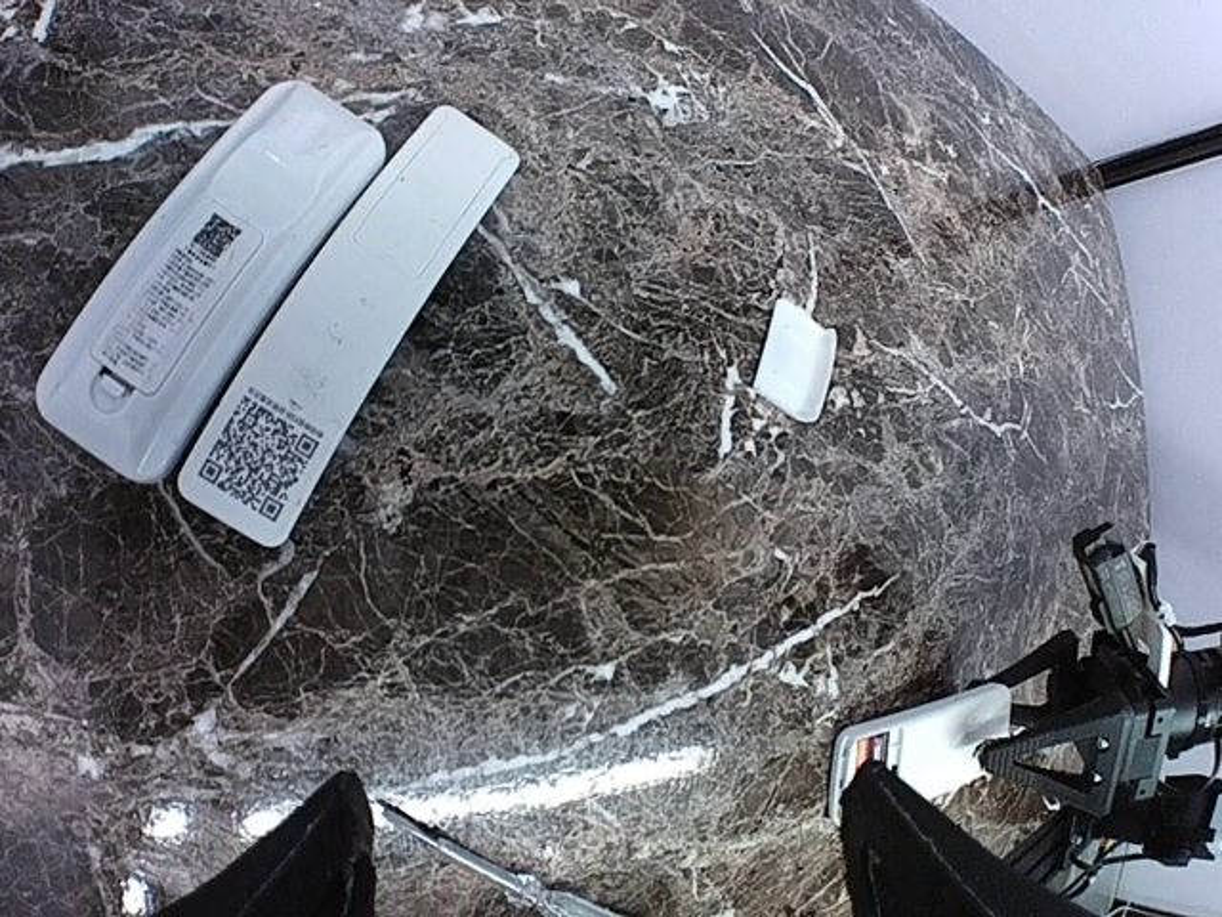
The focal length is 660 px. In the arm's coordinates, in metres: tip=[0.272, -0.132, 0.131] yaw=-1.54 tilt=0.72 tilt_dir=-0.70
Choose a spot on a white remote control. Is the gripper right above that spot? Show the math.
White remote control: at (273, 430)
Spot straight below the gripper: (417, 666)
Offset right in the image ≈ -0.045 m
Offset up in the image ≈ 0.070 m
Image right, in the arm's axes = (cos(yaw), sin(yaw)) = (cos(-1.54), sin(-1.54)) = (0.031, -1.000)
Image up, in the arm's axes = (-sin(yaw), cos(yaw)) = (1.000, 0.031)
Move = offset right × image right + offset up × image up = -0.045 × (0.031, -1.000) + 0.070 × (1.000, 0.031) = (0.069, 0.047) m
Goal = tip + move = (0.272, -0.132) + (0.069, 0.047) = (0.341, -0.085) m
Length of the move = √(0.069² + 0.047²) = 0.083 m
Lined up (within 0.02 m)? 0.083 ≥ 0.02, so no
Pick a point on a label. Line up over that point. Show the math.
Label: at (146, 335)
Spot straight below the gripper: (417, 666)
Offset right in the image ≈ -0.084 m
Offset up in the image ≈ 0.095 m
Image right, in the arm's axes = (cos(yaw), sin(yaw)) = (cos(-1.54), sin(-1.54)) = (0.031, -1.000)
Image up, in the arm's axes = (-sin(yaw), cos(yaw)) = (1.000, 0.031)
Move = offset right × image right + offset up × image up = -0.084 × (0.031, -1.000) + 0.095 × (1.000, 0.031) = (0.092, 0.087) m
Goal = tip + move = (0.272, -0.132) + (0.092, 0.087) = (0.364, -0.045) m
Length of the move = √(0.092² + 0.087²) = 0.127 m
Lined up already (within 0.02 m)? 0.127 ≥ 0.02, so no
